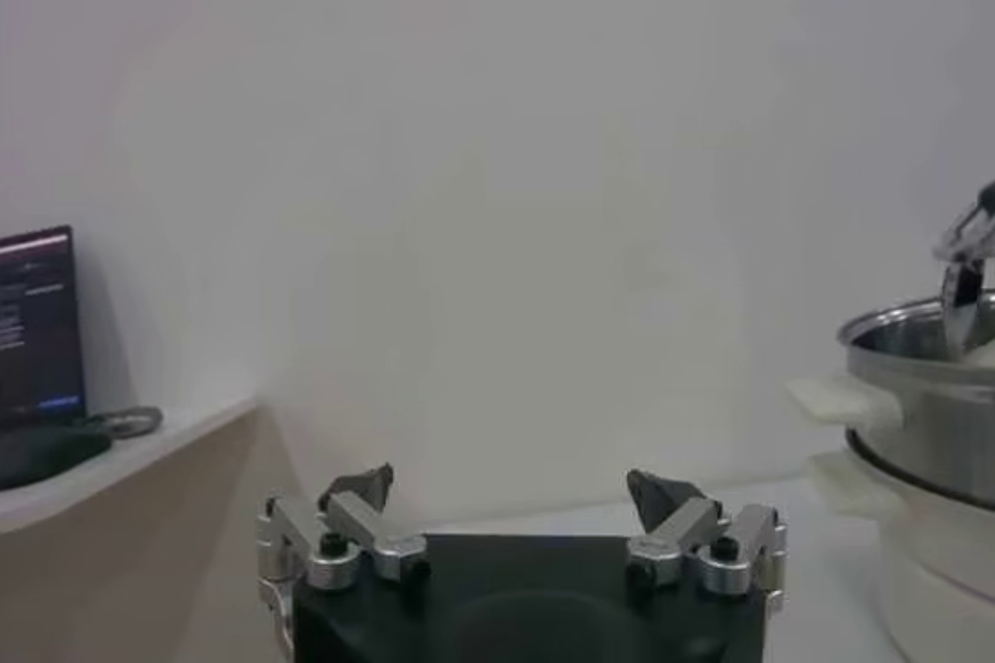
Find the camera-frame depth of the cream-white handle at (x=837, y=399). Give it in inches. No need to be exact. 14 in
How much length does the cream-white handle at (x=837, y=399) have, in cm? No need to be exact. 7 cm
